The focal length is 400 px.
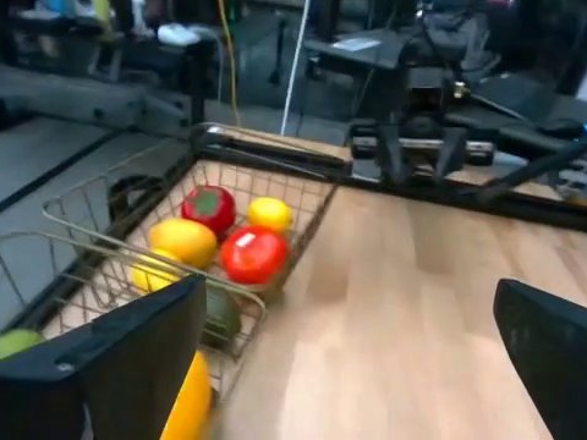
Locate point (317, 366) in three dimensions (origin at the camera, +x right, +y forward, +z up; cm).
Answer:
(2.4, 39.0, -14.5)

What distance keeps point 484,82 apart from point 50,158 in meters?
2.271

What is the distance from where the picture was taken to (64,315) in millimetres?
403

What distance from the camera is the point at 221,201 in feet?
1.658

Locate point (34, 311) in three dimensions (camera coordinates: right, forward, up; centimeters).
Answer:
(-24.8, 38.5, -8.8)

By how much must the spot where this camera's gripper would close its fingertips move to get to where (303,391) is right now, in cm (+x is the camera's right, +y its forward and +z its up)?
(-0.4, 25.7, -14.0)

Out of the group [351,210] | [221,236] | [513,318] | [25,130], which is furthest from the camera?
[25,130]

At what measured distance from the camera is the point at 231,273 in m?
0.428

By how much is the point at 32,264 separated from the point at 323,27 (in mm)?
1455

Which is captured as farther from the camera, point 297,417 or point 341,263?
point 341,263

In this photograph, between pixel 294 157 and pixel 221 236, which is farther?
pixel 294 157

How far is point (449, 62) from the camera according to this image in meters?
0.499

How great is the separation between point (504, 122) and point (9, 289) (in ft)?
5.742

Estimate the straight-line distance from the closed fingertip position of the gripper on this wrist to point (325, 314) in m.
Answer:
0.352

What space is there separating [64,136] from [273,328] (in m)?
2.627

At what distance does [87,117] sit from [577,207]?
2.747 metres

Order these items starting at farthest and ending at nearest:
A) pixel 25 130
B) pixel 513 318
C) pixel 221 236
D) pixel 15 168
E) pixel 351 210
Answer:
1. pixel 25 130
2. pixel 15 168
3. pixel 351 210
4. pixel 221 236
5. pixel 513 318

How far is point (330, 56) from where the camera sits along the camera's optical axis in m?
1.024

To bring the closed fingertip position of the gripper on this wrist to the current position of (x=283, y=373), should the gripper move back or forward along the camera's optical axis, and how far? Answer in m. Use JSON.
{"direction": "forward", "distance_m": 0.271}

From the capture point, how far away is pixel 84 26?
149.6 cm

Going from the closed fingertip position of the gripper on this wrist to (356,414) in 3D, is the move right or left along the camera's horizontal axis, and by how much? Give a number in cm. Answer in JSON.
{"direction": "right", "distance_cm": 4.3}

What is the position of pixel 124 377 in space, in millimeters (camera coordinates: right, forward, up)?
(-31, 73, -29)

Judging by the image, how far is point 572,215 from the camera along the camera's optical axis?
0.702 meters

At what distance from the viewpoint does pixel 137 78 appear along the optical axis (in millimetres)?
2013

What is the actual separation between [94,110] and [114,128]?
0.174m

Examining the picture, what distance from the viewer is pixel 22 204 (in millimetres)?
1931

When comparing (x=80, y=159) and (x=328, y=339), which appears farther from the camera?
(x=80, y=159)
